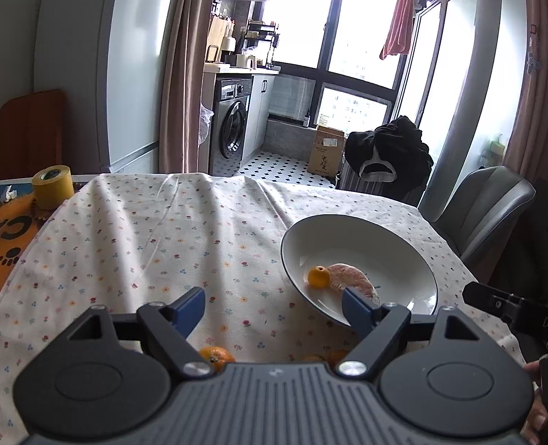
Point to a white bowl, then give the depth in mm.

(x=373, y=245), 349 mm

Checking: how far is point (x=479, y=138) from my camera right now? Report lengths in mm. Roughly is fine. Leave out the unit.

939

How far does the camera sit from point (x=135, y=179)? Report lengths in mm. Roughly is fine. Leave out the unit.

432

